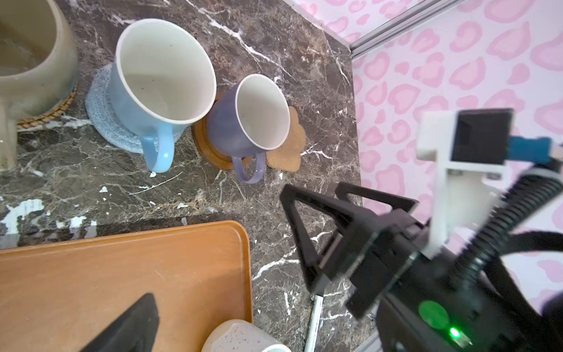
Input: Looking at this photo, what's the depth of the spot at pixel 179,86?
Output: 0.248 m.
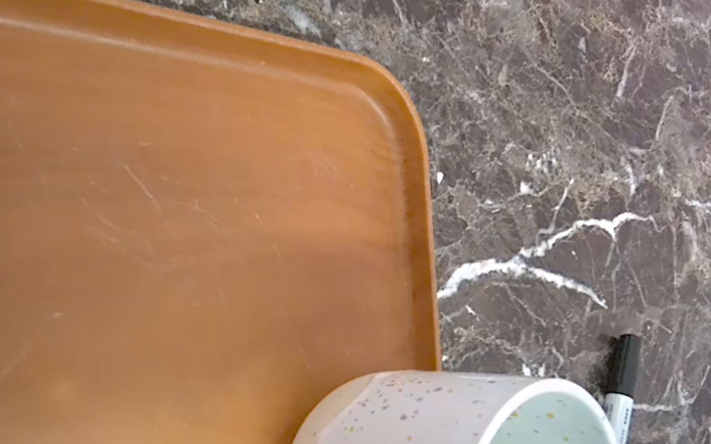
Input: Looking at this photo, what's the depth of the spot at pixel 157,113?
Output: 0.216 m.
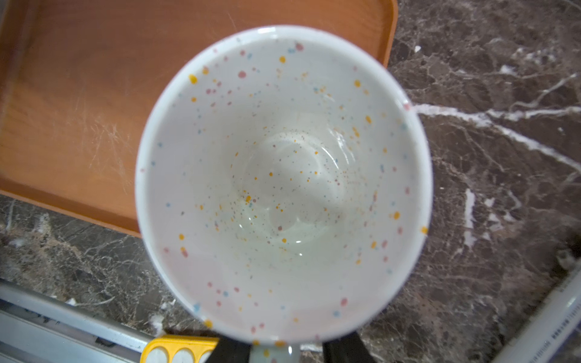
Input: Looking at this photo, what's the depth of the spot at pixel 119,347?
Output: 0.161 m.
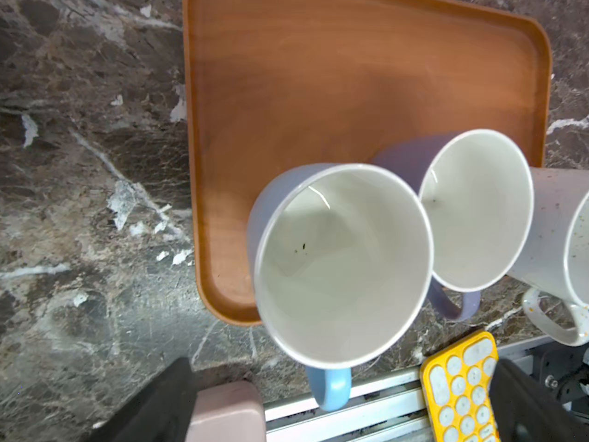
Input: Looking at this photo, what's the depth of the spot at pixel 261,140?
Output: 0.215 m.
